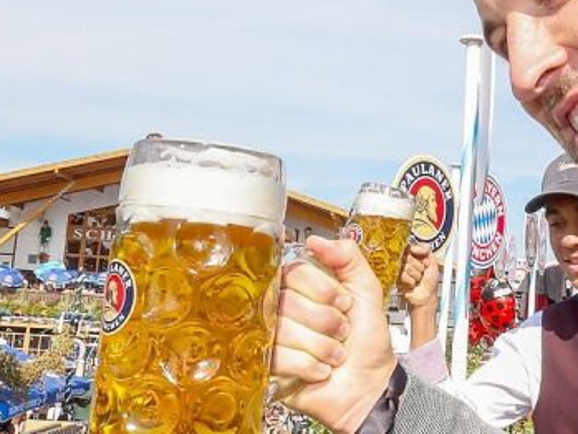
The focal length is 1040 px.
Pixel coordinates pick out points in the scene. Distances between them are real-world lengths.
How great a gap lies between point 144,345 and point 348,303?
278 millimetres

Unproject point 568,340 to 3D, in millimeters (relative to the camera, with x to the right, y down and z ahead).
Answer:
(870, 383, 3147)

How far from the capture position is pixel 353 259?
135cm

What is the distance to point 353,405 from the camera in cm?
140

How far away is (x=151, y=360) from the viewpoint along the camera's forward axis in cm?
121

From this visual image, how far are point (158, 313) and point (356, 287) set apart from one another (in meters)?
0.30

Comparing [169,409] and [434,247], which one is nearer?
[169,409]

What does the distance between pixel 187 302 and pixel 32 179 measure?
32688 mm

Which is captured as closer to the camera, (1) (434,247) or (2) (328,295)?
(2) (328,295)

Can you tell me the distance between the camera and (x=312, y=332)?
130cm

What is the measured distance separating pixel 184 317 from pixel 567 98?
516 millimetres

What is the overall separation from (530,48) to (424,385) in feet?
1.71

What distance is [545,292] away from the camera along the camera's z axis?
11.1 m

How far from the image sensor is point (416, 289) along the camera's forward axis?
2.98 metres

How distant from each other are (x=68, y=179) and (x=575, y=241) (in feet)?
104

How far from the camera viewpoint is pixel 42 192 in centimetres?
3411

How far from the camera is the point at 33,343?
99.8ft

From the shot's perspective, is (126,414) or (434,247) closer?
(126,414)

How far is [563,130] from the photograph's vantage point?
4.11 feet

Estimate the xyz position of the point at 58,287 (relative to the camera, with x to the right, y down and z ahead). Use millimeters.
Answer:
(-6543, 2042, 30148)

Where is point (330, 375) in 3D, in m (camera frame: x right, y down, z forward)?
(0.06, 0.21, 1.38)
